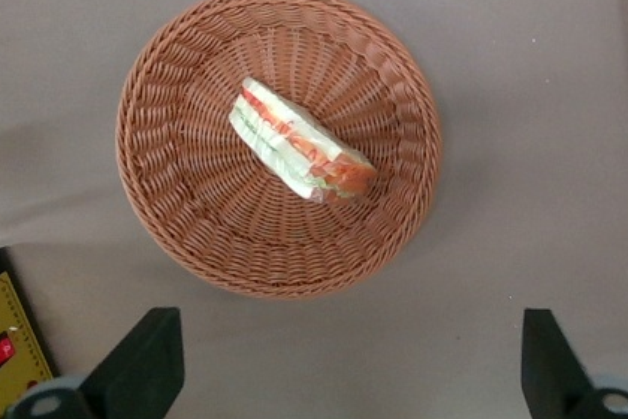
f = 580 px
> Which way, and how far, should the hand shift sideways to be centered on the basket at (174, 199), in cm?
left 20.4 centimetres
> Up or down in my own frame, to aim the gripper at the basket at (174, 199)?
down
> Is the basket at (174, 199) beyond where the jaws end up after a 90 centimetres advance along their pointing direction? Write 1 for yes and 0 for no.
0
